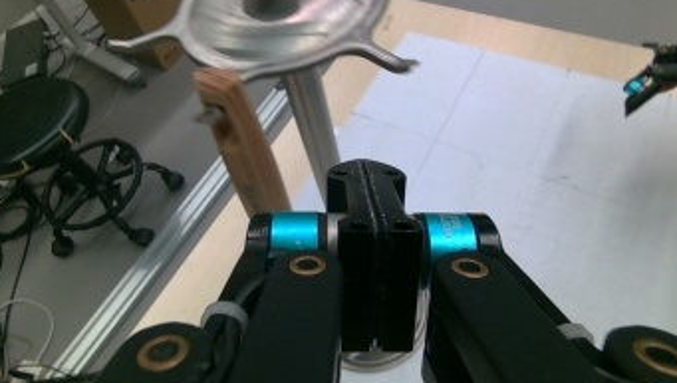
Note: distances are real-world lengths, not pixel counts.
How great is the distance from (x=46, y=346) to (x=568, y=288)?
50.42 inches

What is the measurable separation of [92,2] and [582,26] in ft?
5.75

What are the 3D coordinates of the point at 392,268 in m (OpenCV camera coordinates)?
(0.010, 0.015, 0.085)

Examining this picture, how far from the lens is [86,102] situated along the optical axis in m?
1.05

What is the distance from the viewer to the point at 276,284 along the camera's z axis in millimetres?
67

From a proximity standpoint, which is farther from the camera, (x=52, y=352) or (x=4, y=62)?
(x=4, y=62)

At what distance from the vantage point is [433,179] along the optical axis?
563 millimetres

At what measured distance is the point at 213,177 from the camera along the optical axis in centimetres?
136.6

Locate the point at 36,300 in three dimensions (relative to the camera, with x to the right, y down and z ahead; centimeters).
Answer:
(-87.9, 31.8, 122.0)

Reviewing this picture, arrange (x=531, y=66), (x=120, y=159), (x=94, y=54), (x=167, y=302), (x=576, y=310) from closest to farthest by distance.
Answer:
(x=576, y=310), (x=167, y=302), (x=531, y=66), (x=120, y=159), (x=94, y=54)

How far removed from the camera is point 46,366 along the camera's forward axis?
111.0 centimetres

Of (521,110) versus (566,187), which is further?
(521,110)

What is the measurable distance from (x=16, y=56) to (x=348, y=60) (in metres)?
1.78

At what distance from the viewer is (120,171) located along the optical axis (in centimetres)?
127.9

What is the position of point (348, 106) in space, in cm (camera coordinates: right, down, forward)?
(1.4, -13.2, 66.2)

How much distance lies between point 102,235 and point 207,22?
1350 mm

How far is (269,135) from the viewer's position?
1429 millimetres

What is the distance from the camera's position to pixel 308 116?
21.0cm

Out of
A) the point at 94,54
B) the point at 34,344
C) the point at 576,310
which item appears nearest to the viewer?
the point at 576,310

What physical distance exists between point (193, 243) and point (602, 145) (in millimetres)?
1054

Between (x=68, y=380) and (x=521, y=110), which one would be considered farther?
(x=68, y=380)

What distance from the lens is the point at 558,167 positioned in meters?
0.55

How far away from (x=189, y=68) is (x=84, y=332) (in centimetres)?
101.1
